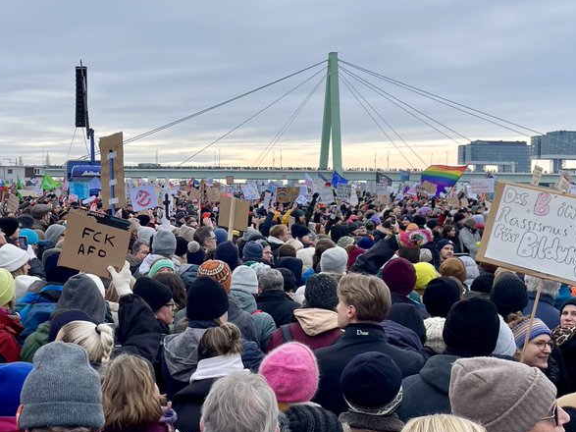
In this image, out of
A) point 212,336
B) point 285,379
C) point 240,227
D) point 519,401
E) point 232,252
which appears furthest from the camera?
point 240,227

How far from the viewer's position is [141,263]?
8.67 meters

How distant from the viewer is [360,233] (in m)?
12.8

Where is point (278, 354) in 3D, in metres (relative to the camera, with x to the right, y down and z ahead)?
(-0.04, 0.61, 3.68)

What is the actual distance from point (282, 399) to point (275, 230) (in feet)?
24.4

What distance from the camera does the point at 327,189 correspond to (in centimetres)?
2303

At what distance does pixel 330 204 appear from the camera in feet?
84.0

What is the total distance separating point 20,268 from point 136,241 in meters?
2.38

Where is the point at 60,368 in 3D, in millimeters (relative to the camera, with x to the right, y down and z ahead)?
(-811, 543, 3033)

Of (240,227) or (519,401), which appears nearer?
(519,401)

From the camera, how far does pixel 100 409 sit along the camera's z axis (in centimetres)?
310

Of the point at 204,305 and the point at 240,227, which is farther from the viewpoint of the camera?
the point at 240,227

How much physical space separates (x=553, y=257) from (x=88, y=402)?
3098 mm

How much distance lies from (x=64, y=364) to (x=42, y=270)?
5.41 metres

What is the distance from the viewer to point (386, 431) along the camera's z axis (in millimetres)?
3528

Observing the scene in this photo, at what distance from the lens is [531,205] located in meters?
5.18

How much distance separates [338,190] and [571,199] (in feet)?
74.2

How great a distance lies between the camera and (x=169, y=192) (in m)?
19.0

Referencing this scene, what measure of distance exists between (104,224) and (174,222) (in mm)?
11683

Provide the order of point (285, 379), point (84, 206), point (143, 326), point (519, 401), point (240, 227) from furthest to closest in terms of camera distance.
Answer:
point (84, 206) > point (240, 227) > point (143, 326) > point (285, 379) > point (519, 401)

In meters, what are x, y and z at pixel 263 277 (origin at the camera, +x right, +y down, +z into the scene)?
(-0.20, 0.50, 6.76)

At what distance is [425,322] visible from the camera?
17.8ft
